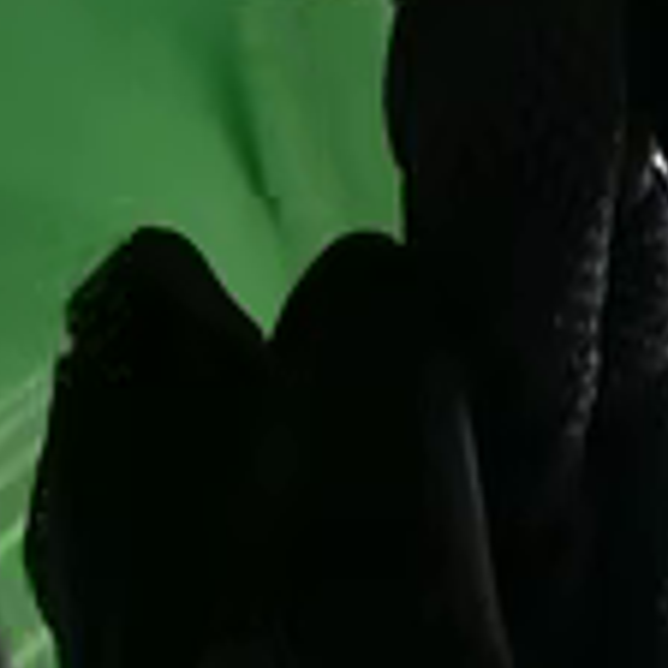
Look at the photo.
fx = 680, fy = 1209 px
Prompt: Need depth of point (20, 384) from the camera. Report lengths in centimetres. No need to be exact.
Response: 115

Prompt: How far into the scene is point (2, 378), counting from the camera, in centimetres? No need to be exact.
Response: 114

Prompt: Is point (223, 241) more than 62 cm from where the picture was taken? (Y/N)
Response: Y

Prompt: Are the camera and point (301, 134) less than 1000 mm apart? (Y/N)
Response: N

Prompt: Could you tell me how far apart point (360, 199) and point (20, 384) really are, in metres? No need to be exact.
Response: 0.67

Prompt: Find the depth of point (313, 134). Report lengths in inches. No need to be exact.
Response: 55

